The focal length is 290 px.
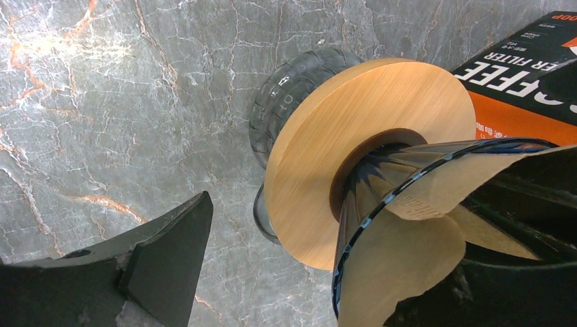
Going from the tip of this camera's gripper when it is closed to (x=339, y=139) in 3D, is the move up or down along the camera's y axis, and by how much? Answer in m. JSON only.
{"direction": "up", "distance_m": 0.028}

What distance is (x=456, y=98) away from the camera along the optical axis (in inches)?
5.52

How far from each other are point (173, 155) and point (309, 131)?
0.447 ft

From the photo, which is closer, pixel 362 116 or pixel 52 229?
pixel 362 116

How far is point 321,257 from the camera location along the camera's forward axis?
16.2 cm

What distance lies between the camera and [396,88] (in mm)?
126

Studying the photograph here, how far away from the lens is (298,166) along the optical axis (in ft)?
0.427

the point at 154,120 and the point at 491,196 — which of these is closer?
the point at 491,196

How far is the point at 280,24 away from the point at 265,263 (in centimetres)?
22.9

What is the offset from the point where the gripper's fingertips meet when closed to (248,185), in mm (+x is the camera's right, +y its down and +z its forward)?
(-32, 2, 107)

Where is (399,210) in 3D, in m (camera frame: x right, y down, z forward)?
(0.033, 0.014, 0.087)

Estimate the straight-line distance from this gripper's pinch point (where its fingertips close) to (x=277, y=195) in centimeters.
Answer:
1.5

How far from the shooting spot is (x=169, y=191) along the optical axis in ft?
0.767

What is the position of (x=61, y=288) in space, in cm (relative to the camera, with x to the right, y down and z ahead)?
(-3.9, 2.2, 5.1)

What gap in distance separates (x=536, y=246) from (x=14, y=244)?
12.16 inches

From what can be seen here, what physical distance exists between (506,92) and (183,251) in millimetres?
242

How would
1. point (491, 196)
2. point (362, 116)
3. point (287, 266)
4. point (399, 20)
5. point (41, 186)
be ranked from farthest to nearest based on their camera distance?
point (287, 266) > point (399, 20) > point (41, 186) > point (362, 116) > point (491, 196)

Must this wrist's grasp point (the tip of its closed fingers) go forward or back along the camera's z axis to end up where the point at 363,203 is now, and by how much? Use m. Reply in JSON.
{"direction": "back", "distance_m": 0.047}

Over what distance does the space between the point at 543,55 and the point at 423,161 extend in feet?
0.733

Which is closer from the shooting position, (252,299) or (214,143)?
(214,143)

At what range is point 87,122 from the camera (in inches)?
7.52

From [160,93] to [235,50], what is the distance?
0.058 meters

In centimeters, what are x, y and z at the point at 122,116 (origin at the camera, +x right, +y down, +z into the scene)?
(-11.1, -3.2, 19.6)

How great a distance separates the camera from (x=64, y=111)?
0.602 feet

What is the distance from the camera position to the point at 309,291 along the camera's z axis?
14.21 inches

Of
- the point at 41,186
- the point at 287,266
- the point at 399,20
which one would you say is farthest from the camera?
the point at 287,266

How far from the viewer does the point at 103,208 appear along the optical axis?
223 millimetres
